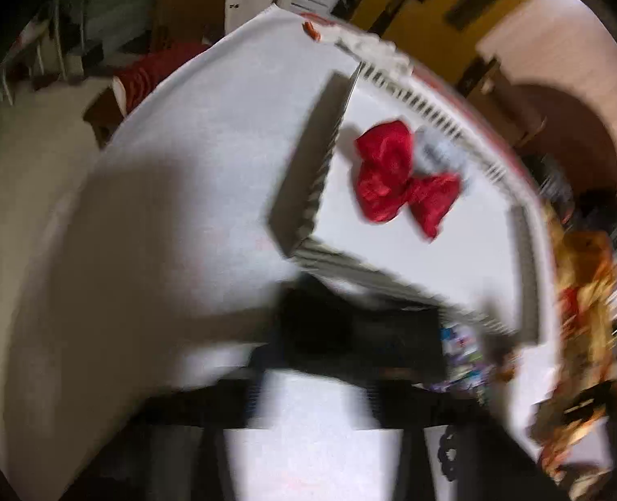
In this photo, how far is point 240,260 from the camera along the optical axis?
13.3cm

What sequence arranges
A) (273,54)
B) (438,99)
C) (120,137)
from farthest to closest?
1. (438,99)
2. (273,54)
3. (120,137)

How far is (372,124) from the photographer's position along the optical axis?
21.7cm

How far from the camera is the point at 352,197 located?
175mm

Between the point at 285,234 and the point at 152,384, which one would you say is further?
the point at 285,234

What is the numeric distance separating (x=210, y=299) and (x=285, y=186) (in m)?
0.085

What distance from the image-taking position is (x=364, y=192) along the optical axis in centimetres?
17.1

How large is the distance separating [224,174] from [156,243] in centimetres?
5.9

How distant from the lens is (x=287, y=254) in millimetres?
144

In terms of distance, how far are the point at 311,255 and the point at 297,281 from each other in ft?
0.074

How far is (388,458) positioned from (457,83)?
1058 millimetres

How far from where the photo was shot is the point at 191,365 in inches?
4.16

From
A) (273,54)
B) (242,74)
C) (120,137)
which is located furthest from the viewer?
(273,54)

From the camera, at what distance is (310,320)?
119 millimetres

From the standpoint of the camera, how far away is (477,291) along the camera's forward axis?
208 mm

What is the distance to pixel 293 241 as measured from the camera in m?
0.148

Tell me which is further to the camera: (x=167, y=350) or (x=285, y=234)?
(x=285, y=234)

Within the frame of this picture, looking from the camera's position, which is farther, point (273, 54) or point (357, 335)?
point (273, 54)

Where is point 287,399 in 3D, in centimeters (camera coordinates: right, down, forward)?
(-1.2, 8.0, 11.7)

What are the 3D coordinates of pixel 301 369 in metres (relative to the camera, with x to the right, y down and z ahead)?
(-0.004, 0.059, 0.113)

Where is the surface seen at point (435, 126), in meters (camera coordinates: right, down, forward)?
(0.150, -0.150, 0.244)

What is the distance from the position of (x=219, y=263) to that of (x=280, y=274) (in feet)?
0.112

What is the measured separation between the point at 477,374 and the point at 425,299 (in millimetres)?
100
